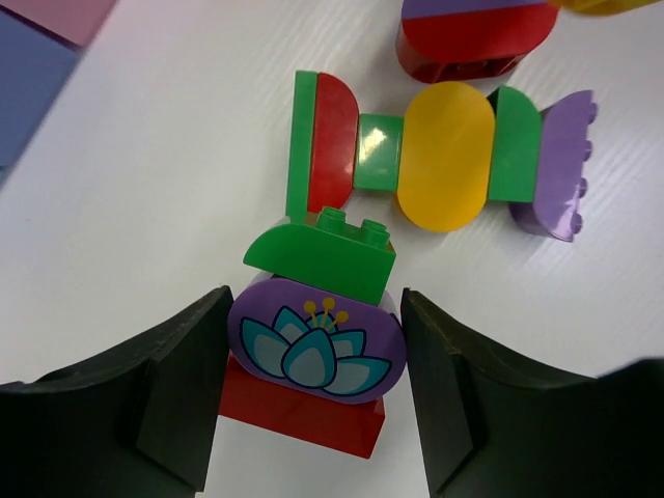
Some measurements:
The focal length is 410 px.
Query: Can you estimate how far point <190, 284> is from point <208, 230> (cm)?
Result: 3.1
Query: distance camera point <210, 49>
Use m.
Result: 0.202
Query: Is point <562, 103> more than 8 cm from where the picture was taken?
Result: Yes.
